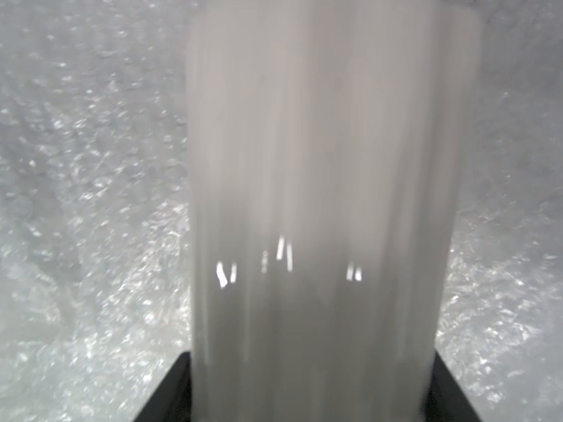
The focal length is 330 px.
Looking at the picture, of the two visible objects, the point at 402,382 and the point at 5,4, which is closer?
the point at 402,382

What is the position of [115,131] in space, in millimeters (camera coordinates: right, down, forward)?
(-86, -39, 173)

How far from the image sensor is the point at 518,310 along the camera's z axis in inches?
7.61

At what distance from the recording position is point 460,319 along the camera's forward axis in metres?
0.193

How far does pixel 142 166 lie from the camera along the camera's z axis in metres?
0.176

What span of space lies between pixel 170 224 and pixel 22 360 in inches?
4.36

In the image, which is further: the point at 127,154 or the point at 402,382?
the point at 127,154

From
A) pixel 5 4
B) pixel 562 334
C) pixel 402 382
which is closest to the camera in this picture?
pixel 402 382

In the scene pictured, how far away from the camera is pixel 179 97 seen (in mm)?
170

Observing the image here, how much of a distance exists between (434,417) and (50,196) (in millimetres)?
193

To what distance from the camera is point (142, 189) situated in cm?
17.8

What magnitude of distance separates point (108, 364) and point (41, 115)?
130 mm

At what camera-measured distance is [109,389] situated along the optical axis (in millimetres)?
198

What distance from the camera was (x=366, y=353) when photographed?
0.073 m

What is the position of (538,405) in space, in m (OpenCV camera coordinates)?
(0.155, 0.108, 0.205)

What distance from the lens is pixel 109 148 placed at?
0.173 meters

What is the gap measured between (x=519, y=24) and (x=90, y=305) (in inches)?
10.61
